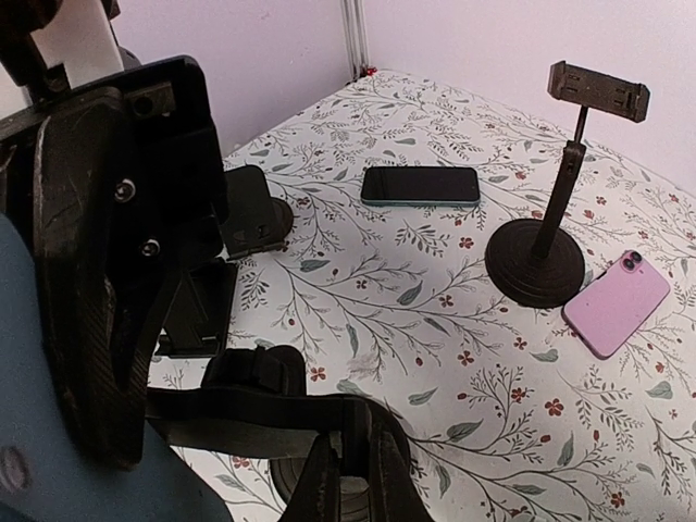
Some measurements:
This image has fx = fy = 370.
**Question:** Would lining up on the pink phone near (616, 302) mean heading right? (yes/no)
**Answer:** yes

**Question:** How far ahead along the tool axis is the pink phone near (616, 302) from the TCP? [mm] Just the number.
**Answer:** 197

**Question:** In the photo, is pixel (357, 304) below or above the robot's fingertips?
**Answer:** above

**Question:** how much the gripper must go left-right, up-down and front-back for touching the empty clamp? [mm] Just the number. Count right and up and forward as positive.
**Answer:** (174, 108, 168)

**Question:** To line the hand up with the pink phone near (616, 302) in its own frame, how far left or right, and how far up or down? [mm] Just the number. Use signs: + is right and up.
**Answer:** (272, -85)

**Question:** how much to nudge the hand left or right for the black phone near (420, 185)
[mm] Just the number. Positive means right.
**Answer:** 88

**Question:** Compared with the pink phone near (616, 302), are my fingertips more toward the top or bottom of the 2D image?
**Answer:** bottom

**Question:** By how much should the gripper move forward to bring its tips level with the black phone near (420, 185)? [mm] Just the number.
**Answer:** 381

